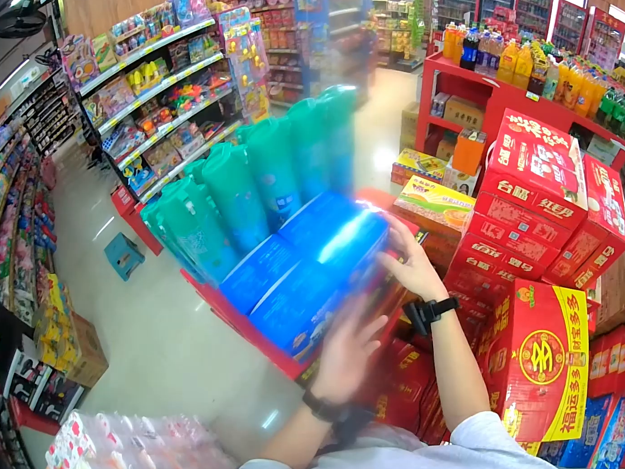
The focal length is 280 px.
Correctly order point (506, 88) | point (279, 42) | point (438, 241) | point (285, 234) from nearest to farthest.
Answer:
point (285, 234)
point (438, 241)
point (506, 88)
point (279, 42)

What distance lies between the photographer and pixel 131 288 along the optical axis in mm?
2017

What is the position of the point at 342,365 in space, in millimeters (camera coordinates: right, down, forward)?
(38, 190, 367)

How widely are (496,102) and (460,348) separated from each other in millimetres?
1712

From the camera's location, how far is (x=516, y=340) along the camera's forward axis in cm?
37.6

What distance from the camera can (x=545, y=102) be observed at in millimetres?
1171

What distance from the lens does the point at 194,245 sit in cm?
37.6

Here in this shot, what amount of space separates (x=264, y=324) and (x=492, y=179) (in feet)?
1.42

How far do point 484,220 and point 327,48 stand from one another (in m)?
2.52

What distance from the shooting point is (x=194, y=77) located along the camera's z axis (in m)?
1.65

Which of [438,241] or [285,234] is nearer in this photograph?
[285,234]

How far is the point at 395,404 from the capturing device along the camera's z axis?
0.99 metres

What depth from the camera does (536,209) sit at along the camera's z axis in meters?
0.36

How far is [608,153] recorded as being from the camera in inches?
42.26

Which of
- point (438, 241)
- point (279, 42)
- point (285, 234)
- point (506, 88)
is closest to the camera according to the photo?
point (285, 234)

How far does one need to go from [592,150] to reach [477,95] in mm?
1046

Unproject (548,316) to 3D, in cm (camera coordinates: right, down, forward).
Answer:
(46.0, 17.4, 38.6)

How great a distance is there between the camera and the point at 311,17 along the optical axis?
6.854 ft

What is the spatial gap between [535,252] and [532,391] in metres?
0.28

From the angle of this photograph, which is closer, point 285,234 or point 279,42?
point 285,234

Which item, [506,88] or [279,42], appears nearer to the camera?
[506,88]

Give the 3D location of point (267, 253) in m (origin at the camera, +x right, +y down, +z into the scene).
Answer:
(-0.072, 0.031, 0.444)

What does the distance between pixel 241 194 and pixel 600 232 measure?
630 mm
